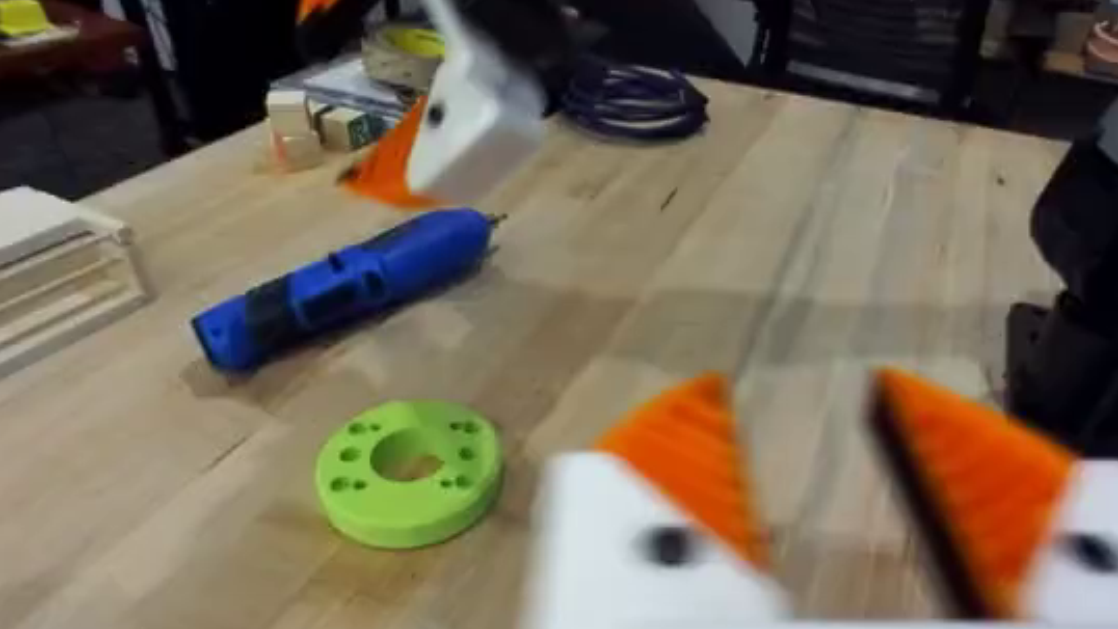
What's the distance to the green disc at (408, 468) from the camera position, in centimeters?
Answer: ~38.7 cm
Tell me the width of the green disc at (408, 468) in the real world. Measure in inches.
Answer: ~3.4 in
